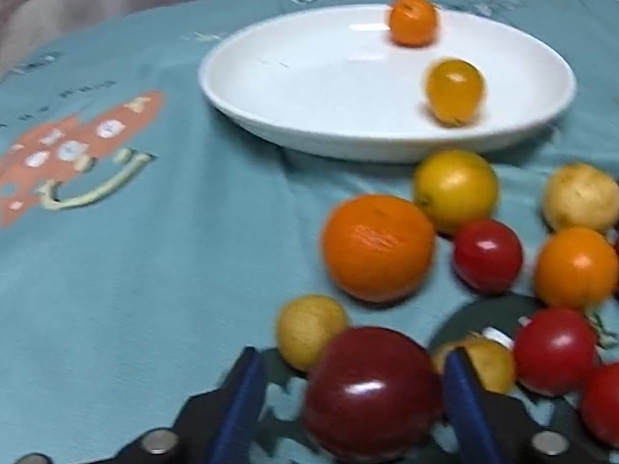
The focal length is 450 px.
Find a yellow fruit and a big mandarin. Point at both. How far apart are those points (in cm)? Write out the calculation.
Yellow fruit: pixel (309, 324), depth ≈ 14.7 cm
Big mandarin: pixel (374, 241), depth ≈ 16.2 cm
Offset across the image ≈ 3.5 cm
Depth offset = 16.2 - 14.7 = 1.5 cm
Total distance = √(offset across the image² + depth offset²) = √(3.5² + 1.5²) = 3.8 cm
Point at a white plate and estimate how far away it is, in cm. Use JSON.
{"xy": [322, 82], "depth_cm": 31.6}
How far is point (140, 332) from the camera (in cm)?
16.3
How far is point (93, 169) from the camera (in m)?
0.240
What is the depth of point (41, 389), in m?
0.140
